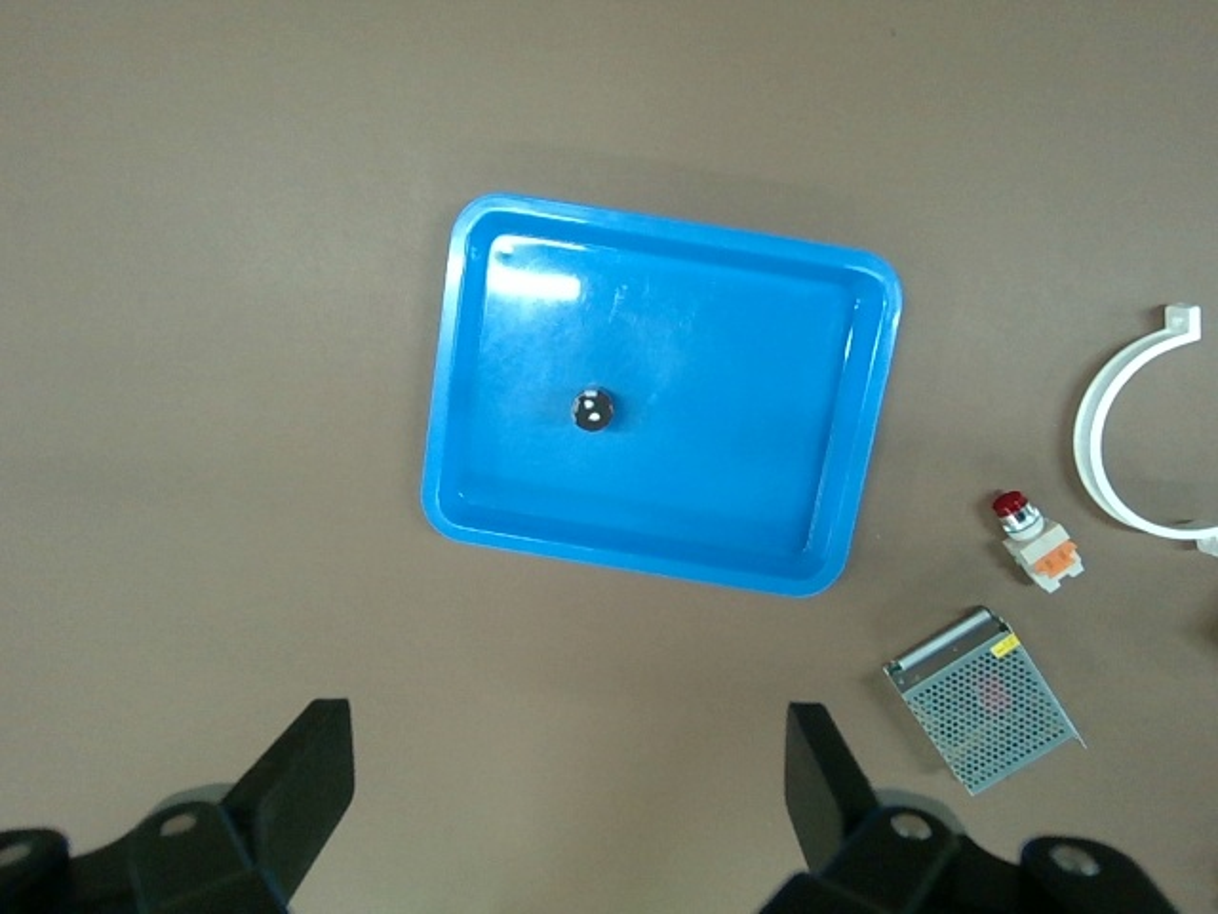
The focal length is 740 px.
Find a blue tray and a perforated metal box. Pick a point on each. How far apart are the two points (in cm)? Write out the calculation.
Blue tray: pixel (733, 351), depth ~ 57.5 cm
Perforated metal box: pixel (971, 684), depth ~ 57.8 cm
Offset in the image plane ~ 32.2 cm
Depth offset = 57.8 - 57.5 = 0.3 cm
Total distance = sqrt(offset in the image plane**2 + depth offset**2) = sqrt(32.2**2 + 0.3**2) = 32.2 cm
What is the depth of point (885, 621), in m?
0.610
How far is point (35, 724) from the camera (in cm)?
64.6
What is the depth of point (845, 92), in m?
0.540
